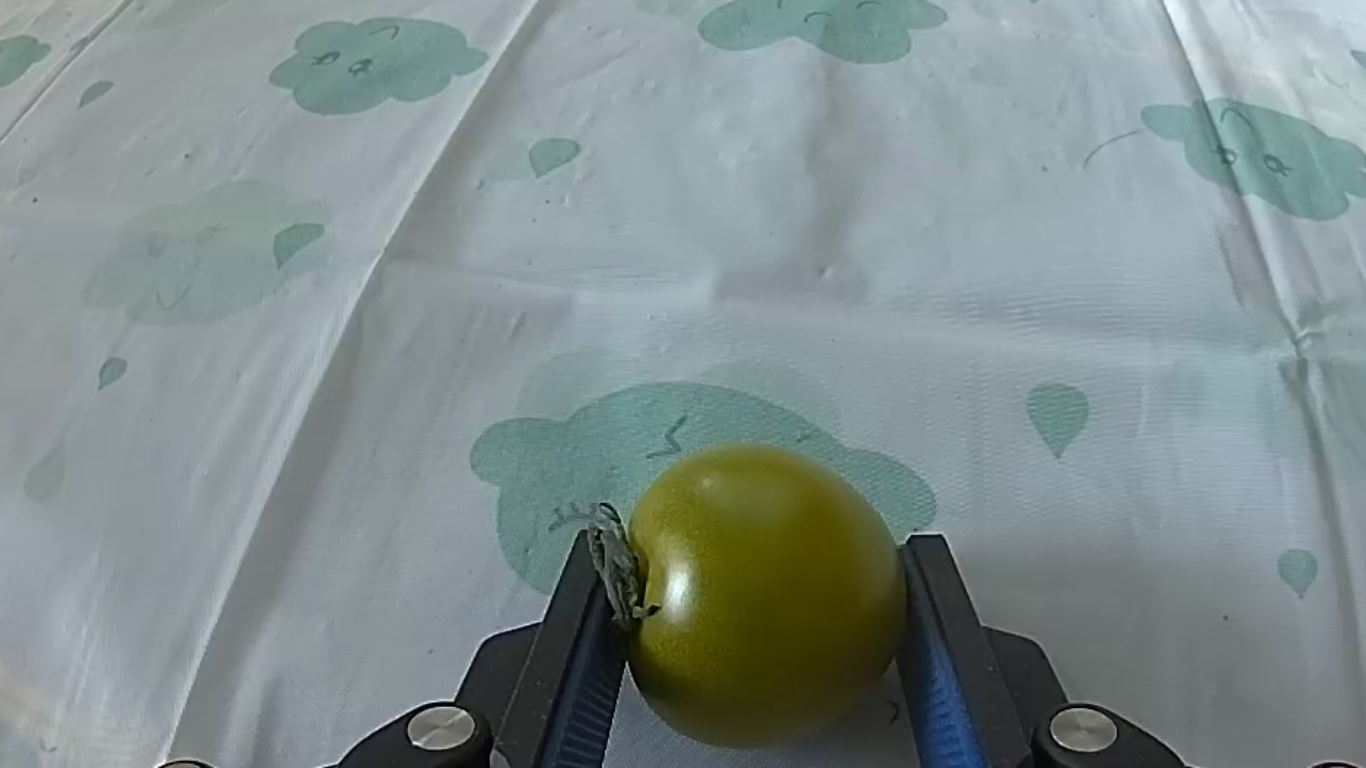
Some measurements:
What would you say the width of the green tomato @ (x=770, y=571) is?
3.0 centimetres
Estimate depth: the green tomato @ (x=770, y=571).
9.6 centimetres
